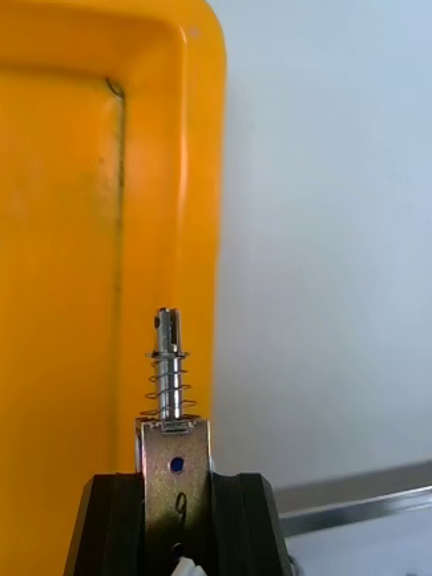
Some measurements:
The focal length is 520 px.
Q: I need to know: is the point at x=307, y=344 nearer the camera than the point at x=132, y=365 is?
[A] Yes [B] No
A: B
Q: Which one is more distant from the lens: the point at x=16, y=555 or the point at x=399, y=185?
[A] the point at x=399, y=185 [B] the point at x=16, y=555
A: A
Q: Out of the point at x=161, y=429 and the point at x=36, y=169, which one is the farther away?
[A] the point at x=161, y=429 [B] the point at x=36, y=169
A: B
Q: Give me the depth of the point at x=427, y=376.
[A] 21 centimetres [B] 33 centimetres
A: B
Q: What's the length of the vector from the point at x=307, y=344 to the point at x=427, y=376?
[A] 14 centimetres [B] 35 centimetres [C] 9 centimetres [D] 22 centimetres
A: C
